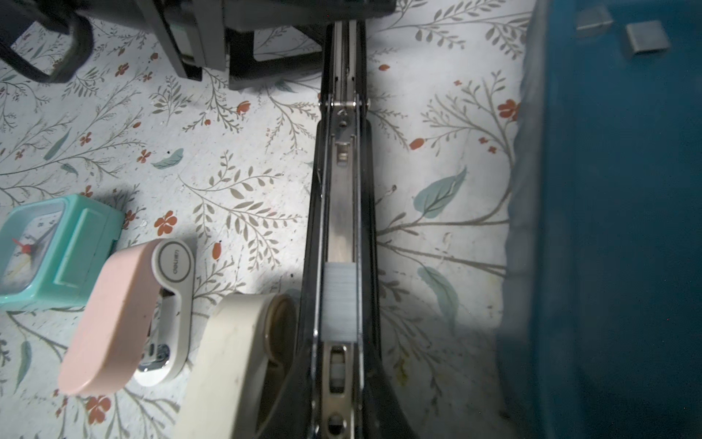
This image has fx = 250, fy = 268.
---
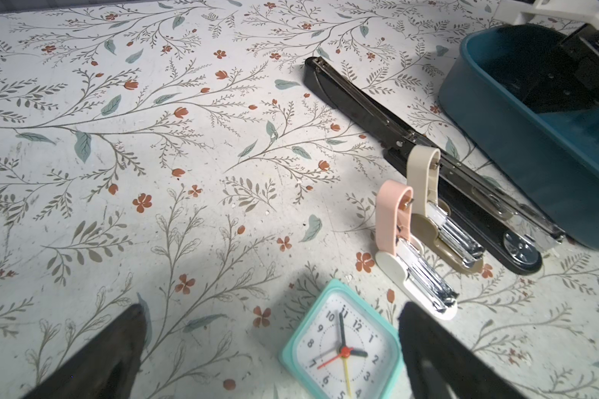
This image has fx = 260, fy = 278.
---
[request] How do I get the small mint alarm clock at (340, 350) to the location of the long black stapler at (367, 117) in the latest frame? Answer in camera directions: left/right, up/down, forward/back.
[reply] right: 0.059 meters, then up: 0.157 meters, then forward: 0.114 meters
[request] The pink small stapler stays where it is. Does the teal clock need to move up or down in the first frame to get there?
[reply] down
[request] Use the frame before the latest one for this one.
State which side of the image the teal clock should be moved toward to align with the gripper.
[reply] right
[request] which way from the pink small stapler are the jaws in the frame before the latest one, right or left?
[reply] right
